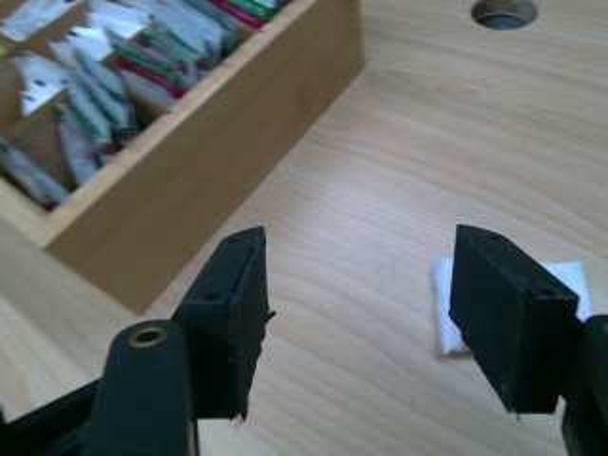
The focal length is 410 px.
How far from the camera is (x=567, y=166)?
227mm

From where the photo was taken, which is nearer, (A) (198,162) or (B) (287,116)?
(A) (198,162)

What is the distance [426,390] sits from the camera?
17.9 centimetres

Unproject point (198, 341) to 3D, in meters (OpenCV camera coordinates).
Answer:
(-0.018, 0.019, 0.072)

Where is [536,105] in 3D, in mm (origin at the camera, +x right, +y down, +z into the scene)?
(149, -79, 256)

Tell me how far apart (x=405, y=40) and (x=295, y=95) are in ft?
0.402

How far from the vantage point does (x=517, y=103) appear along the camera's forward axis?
0.259 metres

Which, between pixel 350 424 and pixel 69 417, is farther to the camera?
pixel 350 424

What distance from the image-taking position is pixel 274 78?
0.230m

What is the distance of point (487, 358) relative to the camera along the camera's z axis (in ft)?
0.266

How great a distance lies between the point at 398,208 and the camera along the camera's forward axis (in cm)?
23.3

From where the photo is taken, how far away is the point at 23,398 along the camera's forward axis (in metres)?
0.214

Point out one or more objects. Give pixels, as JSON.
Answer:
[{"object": "white packet", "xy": [565, 280]}]

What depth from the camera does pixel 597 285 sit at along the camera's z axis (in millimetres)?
188

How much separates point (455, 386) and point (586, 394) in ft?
0.405

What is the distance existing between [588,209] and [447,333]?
0.343ft

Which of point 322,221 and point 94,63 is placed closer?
point 94,63

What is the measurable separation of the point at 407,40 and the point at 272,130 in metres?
0.146
